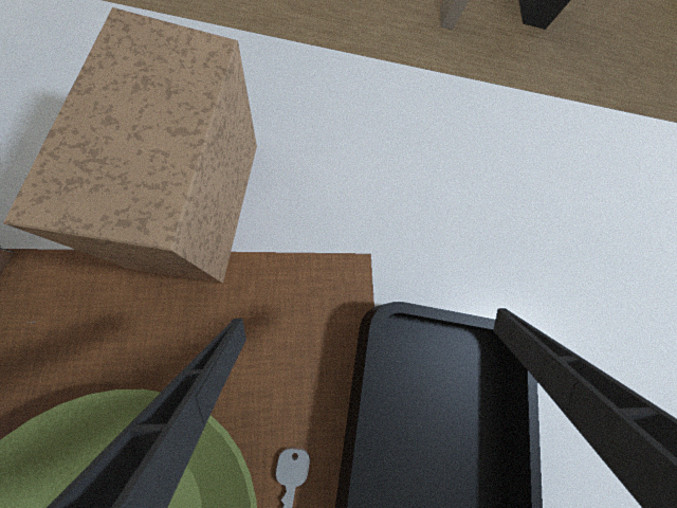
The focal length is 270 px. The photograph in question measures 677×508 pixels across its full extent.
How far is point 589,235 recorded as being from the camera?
0.254m

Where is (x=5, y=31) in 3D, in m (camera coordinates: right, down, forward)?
(-0.252, -0.169, 0.206)

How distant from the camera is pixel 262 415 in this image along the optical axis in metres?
0.172

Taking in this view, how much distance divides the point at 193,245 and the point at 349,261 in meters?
0.112

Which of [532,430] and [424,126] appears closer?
[532,430]

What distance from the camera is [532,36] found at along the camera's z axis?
1469 millimetres

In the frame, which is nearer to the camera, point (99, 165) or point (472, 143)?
point (99, 165)

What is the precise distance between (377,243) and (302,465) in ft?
0.505

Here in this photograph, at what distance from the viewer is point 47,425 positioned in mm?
137

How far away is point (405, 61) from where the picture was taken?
1.263 m

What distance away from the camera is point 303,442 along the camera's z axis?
0.563 feet

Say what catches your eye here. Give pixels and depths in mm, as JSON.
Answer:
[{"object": "tray", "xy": [438, 415], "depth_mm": 187}, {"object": "key", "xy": [292, 471], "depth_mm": 164}, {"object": "box", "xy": [147, 152], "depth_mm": 114}]

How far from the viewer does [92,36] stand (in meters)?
0.218

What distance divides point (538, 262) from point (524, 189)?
0.070m

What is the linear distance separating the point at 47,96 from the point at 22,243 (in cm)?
11.2

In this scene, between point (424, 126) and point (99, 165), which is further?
point (424, 126)

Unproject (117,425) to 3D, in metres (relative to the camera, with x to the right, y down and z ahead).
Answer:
(-0.121, 0.094, 0.149)

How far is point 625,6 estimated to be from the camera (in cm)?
170.0
